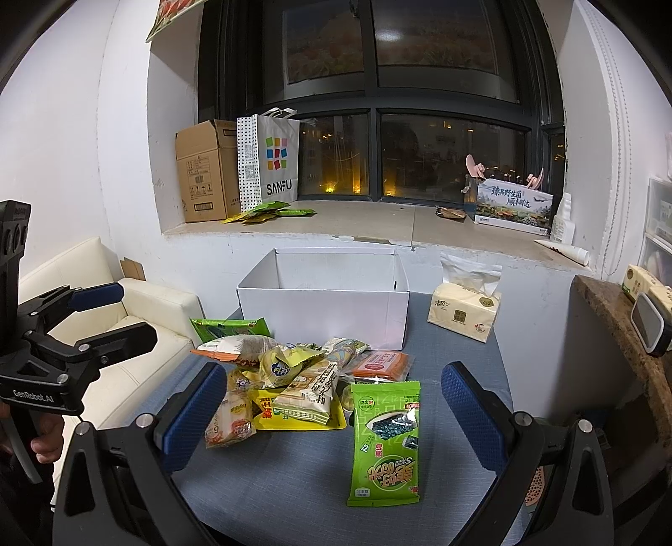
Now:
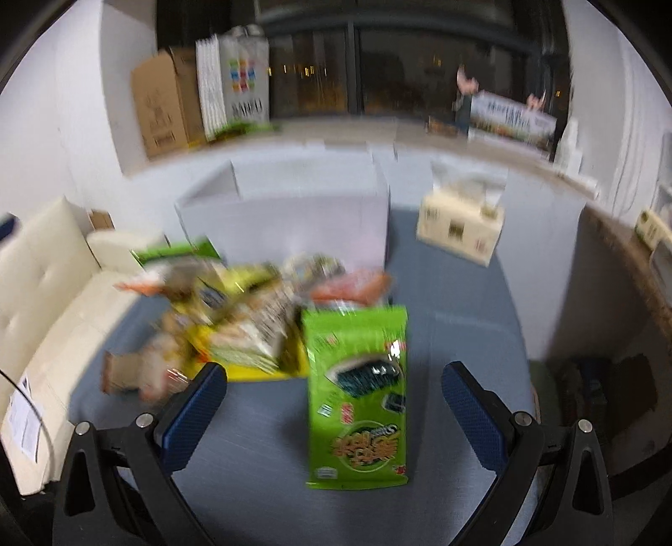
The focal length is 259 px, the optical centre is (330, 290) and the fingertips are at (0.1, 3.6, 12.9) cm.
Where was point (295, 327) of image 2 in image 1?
[336, 393]
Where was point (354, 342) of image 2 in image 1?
[385, 403]
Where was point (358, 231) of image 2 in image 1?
[384, 322]
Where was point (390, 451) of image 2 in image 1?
[407, 476]
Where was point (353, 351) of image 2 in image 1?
[384, 409]
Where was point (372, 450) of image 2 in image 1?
[395, 475]
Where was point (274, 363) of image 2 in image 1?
[327, 418]
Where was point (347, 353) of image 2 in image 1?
[380, 410]
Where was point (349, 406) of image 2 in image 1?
[380, 445]
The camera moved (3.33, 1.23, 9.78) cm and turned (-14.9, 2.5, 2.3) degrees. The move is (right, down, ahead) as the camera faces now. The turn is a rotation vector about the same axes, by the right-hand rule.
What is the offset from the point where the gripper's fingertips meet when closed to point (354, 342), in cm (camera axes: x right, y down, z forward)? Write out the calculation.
Same point in image 1: (385, 403)
Lens distortion: too large to triangulate
Depth by eye ≈ 18.0 cm
Right of the camera = (x − centre x) × depth / focal length = (354 − 330) × 18.0 / 259 = 1.7 cm
Down from the camera = (y − centre y) × depth / focal length = (342 − 290) × 18.0 / 259 = 3.6 cm
Offset = (right, down, depth) − fingertips = (1.7, 3.6, 18.0) − (0.1, 3.6, 12.9) = (1.6, 0.0, 5.1) cm
Between the fingers? no
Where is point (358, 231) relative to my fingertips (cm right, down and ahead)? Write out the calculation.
Same point in image 1: (384, 322)
Lens distortion: too large to triangulate
Depth by eye ≈ 31.2 cm
Right of the camera ≈ 3.4 cm
Down from the camera ≈ -7.3 cm
Offset = (right, down, depth) − fingertips = (3.4, -7.3, 31.2) − (0.1, 3.6, 12.9) = (3.3, -10.9, 18.3) cm
Between the fingers? no
